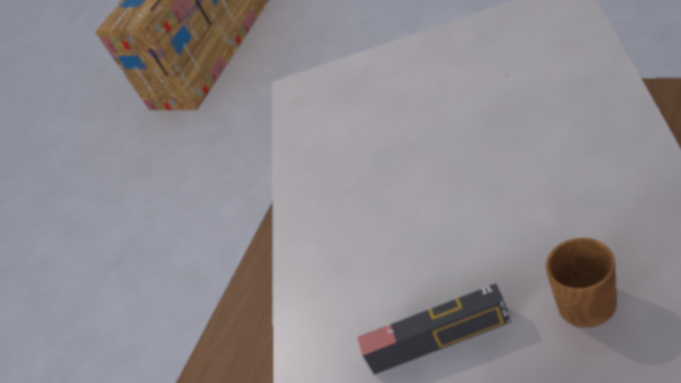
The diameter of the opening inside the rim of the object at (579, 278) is 1.3 inches.
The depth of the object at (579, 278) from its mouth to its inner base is 1.3 inches.
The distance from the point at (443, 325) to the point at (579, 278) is 3.5 inches.
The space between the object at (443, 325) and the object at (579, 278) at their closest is 1.1 inches.
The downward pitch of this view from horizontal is 42 deg.
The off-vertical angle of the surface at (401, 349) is 1 deg.
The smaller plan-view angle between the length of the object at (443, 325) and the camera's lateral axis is 12 deg.
